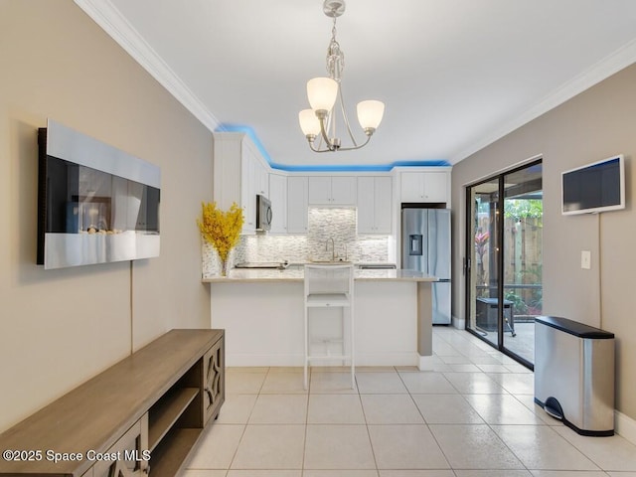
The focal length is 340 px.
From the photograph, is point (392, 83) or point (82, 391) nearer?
point (82, 391)

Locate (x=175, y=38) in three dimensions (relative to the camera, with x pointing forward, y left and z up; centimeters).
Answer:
(208, 87, 123)

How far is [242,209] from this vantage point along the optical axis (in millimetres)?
3707

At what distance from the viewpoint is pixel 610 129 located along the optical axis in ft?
7.80

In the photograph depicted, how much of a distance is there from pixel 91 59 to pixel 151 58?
592mm

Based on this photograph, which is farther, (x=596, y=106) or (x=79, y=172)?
(x=596, y=106)

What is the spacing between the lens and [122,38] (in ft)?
6.40

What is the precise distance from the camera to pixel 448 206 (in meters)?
5.45

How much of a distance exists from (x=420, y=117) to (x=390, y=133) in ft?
1.86

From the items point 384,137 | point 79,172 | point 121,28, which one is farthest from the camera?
point 384,137

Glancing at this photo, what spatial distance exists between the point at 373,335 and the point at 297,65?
2645 millimetres

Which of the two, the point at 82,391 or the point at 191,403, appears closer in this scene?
the point at 82,391

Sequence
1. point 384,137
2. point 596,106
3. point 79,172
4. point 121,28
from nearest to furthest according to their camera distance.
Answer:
point 79,172, point 121,28, point 596,106, point 384,137

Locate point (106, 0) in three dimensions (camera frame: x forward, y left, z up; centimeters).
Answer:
(174, 108, 122)

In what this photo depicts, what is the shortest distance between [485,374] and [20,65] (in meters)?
4.01

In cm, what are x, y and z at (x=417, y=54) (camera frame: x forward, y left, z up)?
(226, -66, 123)

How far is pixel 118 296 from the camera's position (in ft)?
6.38

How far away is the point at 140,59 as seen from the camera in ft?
7.09

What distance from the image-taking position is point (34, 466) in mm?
1031

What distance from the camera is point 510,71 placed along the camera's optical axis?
248 centimetres

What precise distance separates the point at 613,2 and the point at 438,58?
2.95ft

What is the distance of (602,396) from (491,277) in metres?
2.13

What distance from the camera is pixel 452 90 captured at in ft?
9.24
